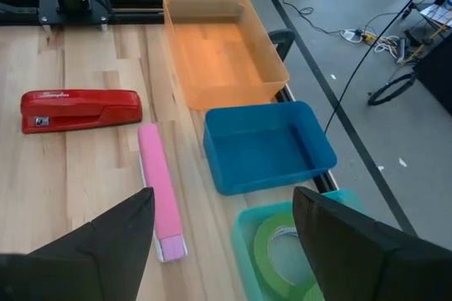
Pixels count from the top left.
Operator: Taking rightward in the camera view as positive, is the sideways position of the pink stapler minus that of the gripper negative or positive?
[A] negative
[B] positive
Robot: [A] negative
Operator: A speaker who always confuses left and right asks for 'the right one' of the pink stapler and the green tape roll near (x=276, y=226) in this picture. Which do they actually want, the green tape roll or the pink stapler?
[A] the pink stapler
[B] the green tape roll
Robot: [A] the pink stapler
Operator: Which of left or right would make the claim 'the green tape roll isn't on the gripper's ___' the truth, judging by the camera view?
[A] right
[B] left
Robot: [B] left
